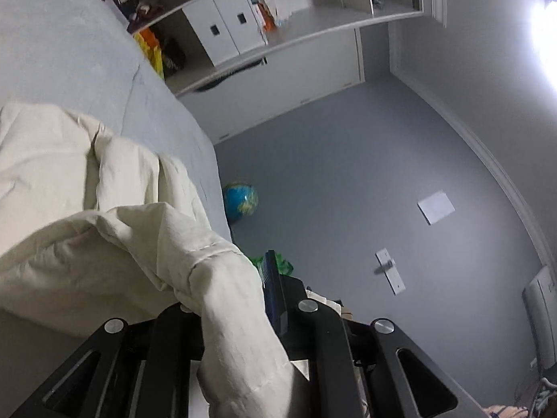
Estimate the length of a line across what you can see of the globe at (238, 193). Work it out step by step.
Physical size ~ 28.0 cm
Endpoints: (236, 182), (244, 215)
Size in the image = sqrt((244 - 236)**2 + (215 - 182)**2) = 34 px
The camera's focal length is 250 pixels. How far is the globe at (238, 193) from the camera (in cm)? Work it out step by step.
Depth = focal length * physical size / size in the image = 250 * 28.0 / 34 = 205.9 cm
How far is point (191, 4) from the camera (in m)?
1.12
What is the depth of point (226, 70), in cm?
149.1
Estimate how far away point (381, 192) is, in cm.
182.5
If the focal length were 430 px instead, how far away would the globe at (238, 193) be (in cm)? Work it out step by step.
Depth = focal length * physical size / size in the image = 430 * 28.0 / 34 = 354.1 cm
